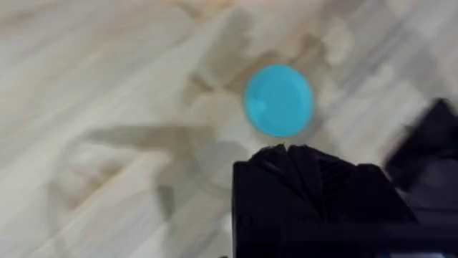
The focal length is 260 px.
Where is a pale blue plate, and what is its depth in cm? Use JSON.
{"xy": [279, 94], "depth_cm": 41.3}
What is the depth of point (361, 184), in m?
0.148
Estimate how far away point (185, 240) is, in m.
0.353
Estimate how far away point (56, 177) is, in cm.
31.8
